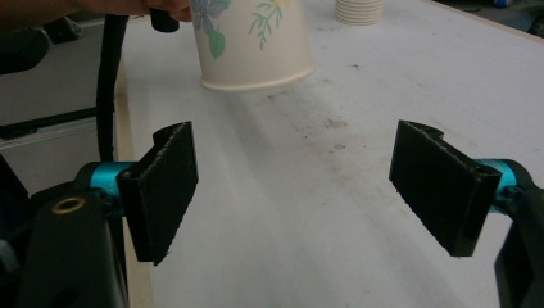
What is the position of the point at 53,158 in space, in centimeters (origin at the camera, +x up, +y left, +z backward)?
(-2.1, 92.6, -117.3)

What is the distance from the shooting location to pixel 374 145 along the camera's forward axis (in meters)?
0.236

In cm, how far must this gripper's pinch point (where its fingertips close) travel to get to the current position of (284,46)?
6.6

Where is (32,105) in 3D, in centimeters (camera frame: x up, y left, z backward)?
(24.7, 123.8, -143.4)

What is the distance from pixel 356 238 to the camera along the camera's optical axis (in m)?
0.177

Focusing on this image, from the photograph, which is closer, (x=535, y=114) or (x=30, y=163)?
(x=535, y=114)

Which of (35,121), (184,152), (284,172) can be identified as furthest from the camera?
(35,121)

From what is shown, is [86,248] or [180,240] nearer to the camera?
[86,248]

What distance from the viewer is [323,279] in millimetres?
160

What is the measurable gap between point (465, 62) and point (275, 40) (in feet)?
0.997

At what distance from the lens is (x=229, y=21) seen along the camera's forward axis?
133 millimetres

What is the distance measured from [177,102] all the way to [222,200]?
14.3 centimetres

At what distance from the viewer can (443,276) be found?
15.8 cm

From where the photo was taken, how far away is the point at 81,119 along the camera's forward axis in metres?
1.356

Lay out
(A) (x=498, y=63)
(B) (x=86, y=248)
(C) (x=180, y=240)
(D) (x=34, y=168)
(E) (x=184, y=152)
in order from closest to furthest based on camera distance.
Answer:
(B) (x=86, y=248)
(E) (x=184, y=152)
(C) (x=180, y=240)
(A) (x=498, y=63)
(D) (x=34, y=168)

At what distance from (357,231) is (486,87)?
235 millimetres

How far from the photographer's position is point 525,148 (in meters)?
0.226

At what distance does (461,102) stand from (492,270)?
0.577 feet

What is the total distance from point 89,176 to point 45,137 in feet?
5.075

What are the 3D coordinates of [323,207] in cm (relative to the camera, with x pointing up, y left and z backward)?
(-3.7, -3.6, -19.5)

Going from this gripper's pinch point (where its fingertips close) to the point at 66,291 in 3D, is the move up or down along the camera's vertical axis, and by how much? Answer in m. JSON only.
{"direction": "down", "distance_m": 0.016}

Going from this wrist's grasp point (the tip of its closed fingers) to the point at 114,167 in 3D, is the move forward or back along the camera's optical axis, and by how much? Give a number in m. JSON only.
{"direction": "back", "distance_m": 0.029}

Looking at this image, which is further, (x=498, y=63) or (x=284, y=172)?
(x=498, y=63)

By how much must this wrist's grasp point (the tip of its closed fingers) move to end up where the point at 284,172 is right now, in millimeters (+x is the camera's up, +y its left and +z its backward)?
(-8, -1, -106)

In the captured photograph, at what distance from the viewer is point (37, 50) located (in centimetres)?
35.2

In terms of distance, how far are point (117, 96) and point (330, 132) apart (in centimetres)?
23.5

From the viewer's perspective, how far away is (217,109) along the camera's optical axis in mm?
281
